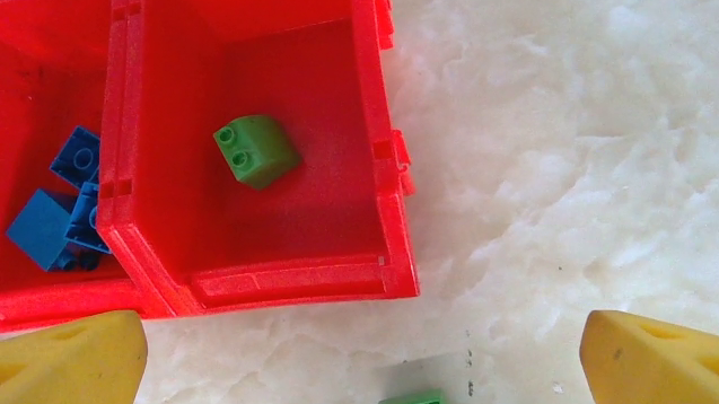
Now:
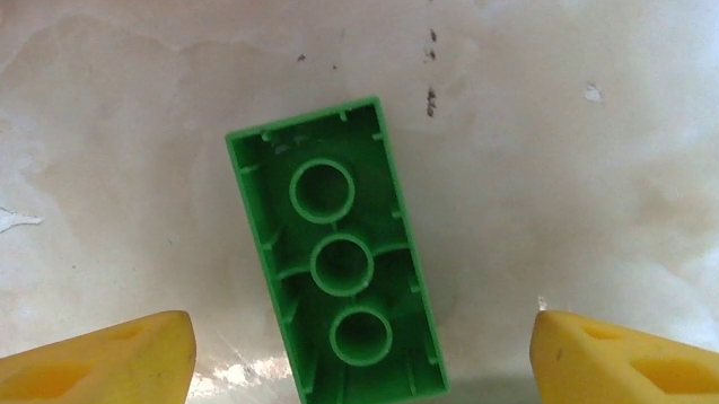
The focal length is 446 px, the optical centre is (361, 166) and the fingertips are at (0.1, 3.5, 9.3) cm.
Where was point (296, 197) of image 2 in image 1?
out of view
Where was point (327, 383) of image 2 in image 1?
out of view
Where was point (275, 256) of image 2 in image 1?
out of view
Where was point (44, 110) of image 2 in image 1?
[282, 379]
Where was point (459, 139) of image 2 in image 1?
out of view
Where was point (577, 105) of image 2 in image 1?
[549, 394]
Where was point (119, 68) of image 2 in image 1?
[318, 361]
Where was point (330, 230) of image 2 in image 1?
out of view
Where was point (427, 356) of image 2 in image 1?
out of view
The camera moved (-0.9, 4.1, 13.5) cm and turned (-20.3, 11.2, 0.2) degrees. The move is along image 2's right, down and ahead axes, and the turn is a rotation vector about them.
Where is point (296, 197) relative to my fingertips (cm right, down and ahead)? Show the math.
Match in image 1: out of view, so can't triangulate
Depth by eye ≈ 9.1 cm
Right of the camera = (x - centre x) × depth / focal length = (296 - 361) × 9.1 / 446 = -1.3 cm
Down from the camera = (y - centre y) × depth / focal length = (197 - 166) × 9.1 / 446 = 0.6 cm
Offset = (right, down, depth) - fingertips = (-1.3, 0.6, 9.1) - (0.1, 3.5, 9.3) = (-1.4, -2.9, -0.2) cm
Between the fingers? no
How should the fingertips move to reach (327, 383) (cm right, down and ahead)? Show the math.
Match in image 1: out of view, so can't triangulate
Depth by eye ≈ 10.0 cm
Right of the camera = (x - centre x) × depth / focal length = (327 - 361) × 10.0 / 446 = -0.8 cm
Down from the camera = (y - centre y) × depth / focal length = (383 - 166) × 10.0 / 446 = 4.9 cm
Offset = (right, down, depth) - fingertips = (-0.8, 4.9, 10.0) - (0.1, 3.5, 9.3) = (-0.9, 1.4, 0.7) cm
Between the fingers? maybe
